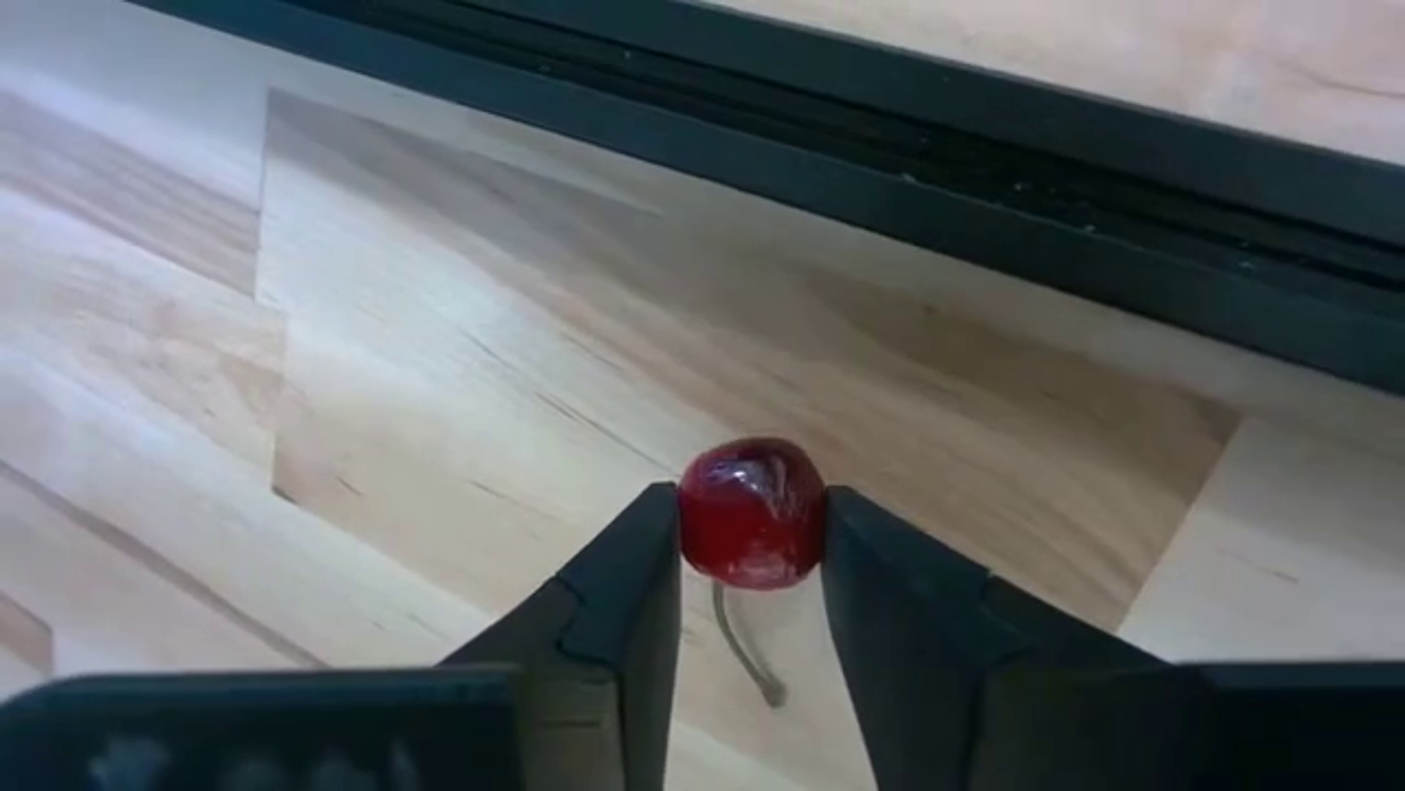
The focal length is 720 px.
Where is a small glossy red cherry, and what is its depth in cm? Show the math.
Location: (751, 510)
Endpoints: (751, 438), (751, 587)
Size in pixels = 587 - 438 = 149 px
True size ≈ 2.2 cm
Distance from the camera = focal length · true size / size in pixels = 720 · 2.2 / 149 = 10.6 cm
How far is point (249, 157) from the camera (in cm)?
15.8
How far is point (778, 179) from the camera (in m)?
0.09
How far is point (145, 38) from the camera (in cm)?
16.4
